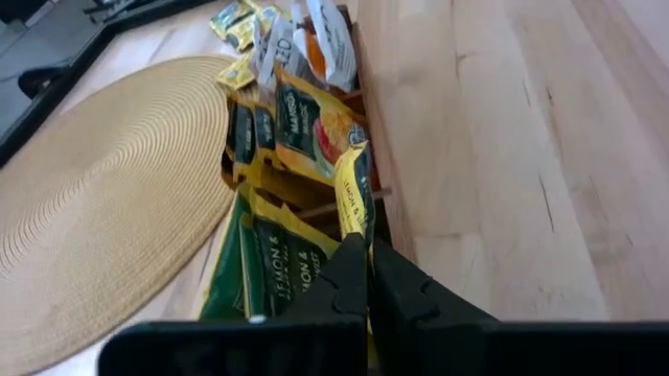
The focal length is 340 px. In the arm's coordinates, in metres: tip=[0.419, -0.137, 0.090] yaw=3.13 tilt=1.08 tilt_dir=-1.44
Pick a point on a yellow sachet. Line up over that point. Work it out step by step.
Yellow sachet: at (353, 198)
Going straight down, the gripper lands at: (399, 329)
Offset right in the picture ≈ -0.003 m
Offset up in the picture ≈ 0.018 m
Picture right, in the arm's axes = (cos(yaw), sin(yaw)) = (cos(3.13), sin(3.13)) = (-1.000, 0.012)
Picture up, in the arm's axes = (-sin(yaw), cos(yaw)) = (-0.012, -1.000)
Move = offset right × picture right + offset up × picture up = -0.003 × (-1.000, 0.012) + 0.018 × (-0.012, -1.000) = (0.003, -0.018) m
Target = tip + move = (0.419, -0.137) + (0.003, -0.018) = (0.422, -0.155) m
Length of the move = √(0.003² + (-0.018)²) = 0.018 m
Lined up before the move (within 0.02 m)? 0.018 < 0.02, so yes
